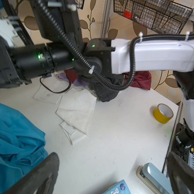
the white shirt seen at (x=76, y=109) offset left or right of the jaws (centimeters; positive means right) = -15.9
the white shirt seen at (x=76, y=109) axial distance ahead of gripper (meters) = 0.345
